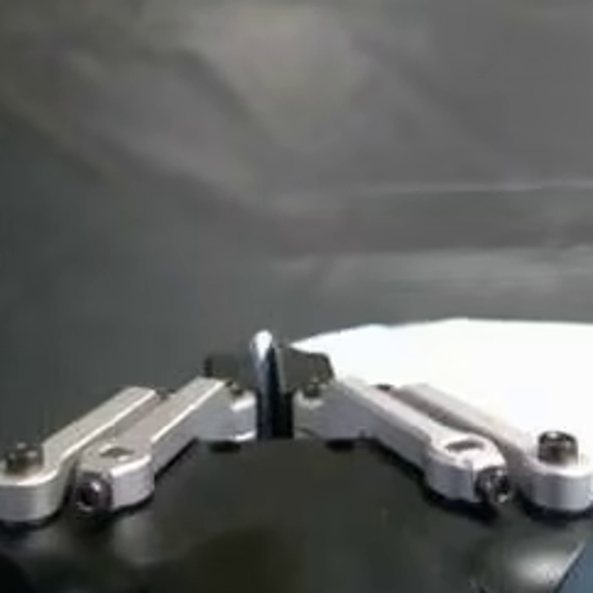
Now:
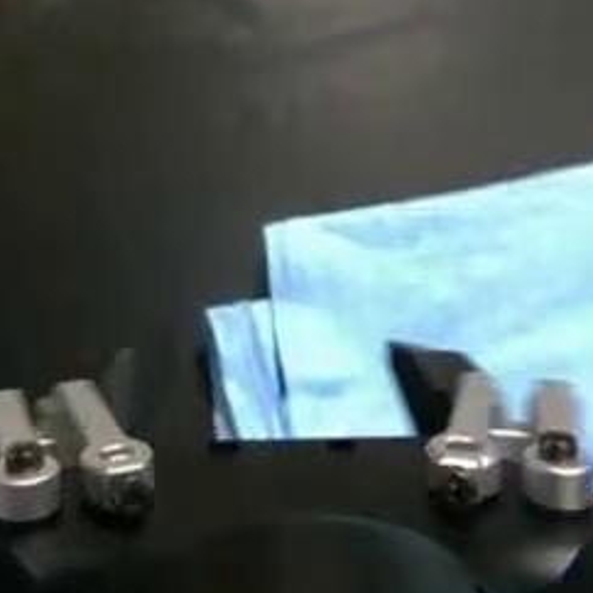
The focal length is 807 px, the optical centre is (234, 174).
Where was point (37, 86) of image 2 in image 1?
out of view
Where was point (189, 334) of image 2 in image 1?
out of view
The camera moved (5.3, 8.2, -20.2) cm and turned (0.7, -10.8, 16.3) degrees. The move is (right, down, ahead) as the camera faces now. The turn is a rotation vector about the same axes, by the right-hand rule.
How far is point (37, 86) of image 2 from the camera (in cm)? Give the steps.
Match in image 1: out of view, so can't triangulate
Estimated depth ≈ 48.9 cm
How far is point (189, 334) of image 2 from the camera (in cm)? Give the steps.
Match in image 1: out of view, so can't triangulate
Estimated depth ≈ 32.3 cm
